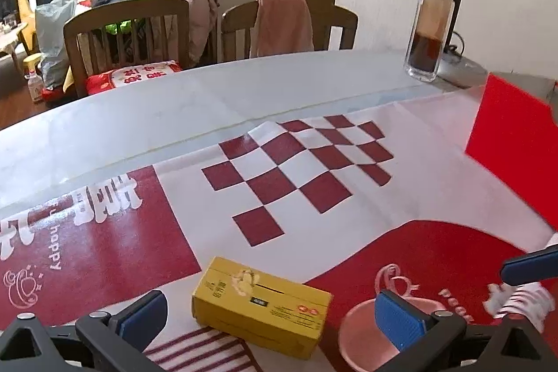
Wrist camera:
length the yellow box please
7.0 centimetres
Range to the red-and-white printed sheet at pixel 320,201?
26.2 centimetres
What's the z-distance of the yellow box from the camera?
16.6 centimetres
